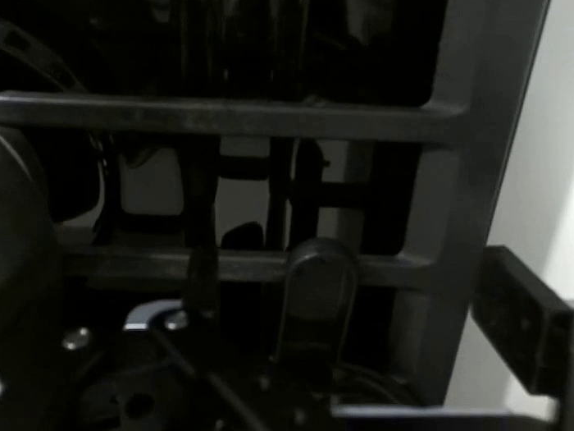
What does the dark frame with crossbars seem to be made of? Dark metal or plastic
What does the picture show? A dim close-up of a dark frame with horizontal crossbars and openings, with dark mechanical parts in front and a pale surface at the right.
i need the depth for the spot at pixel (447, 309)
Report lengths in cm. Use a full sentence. Measured from the camera, the spot at pixel (447, 309) is 20.8 cm away.
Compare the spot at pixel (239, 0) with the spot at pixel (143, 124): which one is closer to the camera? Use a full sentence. Of the spot at pixel (239, 0) and the spot at pixel (143, 124), the one in front from the camera's view is the spot at pixel (143, 124).
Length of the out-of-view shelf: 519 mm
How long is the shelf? 519 mm
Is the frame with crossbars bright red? No, the frame with crossbars is dark grey or black.
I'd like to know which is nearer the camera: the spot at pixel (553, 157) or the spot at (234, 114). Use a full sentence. Looking at the spot at pixel (553, 157) and the spot at (234, 114), what sits nearer the lens is the spot at (234, 114).
